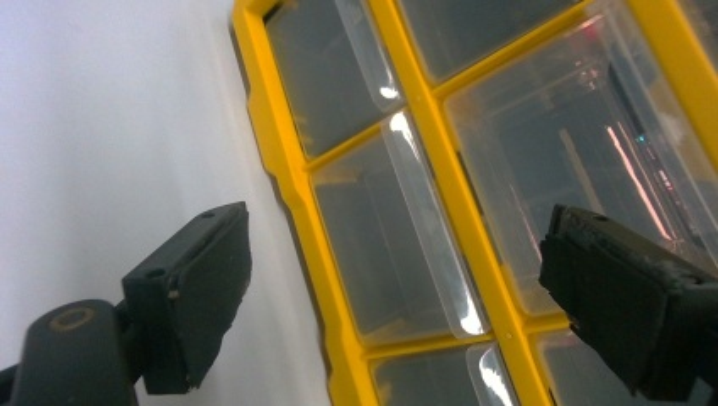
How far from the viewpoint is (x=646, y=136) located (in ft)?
0.451

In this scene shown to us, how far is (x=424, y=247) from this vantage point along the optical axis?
0.183 metres

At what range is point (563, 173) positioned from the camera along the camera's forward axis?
6.23 inches

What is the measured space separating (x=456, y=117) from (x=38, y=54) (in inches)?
7.67

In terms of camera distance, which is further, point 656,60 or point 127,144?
point 127,144

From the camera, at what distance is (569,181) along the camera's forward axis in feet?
0.514

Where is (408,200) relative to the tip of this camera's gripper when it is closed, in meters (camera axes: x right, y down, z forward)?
(0.017, -0.010, 0.076)

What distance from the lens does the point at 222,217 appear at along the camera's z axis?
0.084 m

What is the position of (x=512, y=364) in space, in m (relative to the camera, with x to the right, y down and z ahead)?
(0.070, 0.073, 0.165)

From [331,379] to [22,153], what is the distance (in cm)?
18.6

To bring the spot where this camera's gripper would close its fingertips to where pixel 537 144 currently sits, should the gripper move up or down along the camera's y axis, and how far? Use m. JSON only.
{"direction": "up", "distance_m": 0.035}

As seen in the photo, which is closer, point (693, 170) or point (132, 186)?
point (693, 170)

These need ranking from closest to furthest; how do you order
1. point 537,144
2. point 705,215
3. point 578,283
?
1. point 578,283
2. point 705,215
3. point 537,144

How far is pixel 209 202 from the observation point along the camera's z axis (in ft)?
0.667

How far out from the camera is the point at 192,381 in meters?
0.067

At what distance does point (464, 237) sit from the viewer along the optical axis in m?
0.177

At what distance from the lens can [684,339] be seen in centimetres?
6.1

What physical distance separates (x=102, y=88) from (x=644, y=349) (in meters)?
0.226

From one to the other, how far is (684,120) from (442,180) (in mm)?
92

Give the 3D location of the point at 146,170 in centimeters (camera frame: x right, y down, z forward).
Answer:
(-10.5, -1.7, 18.2)

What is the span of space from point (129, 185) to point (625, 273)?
192 millimetres

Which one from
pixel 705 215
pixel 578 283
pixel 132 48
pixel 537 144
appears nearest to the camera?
pixel 578 283

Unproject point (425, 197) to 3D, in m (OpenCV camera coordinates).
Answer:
(0.034, -0.003, 0.185)

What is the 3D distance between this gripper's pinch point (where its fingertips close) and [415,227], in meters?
0.076

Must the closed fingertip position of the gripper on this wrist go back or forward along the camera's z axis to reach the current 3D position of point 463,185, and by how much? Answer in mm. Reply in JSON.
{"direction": "forward", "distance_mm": 66}

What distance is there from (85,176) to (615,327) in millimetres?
195
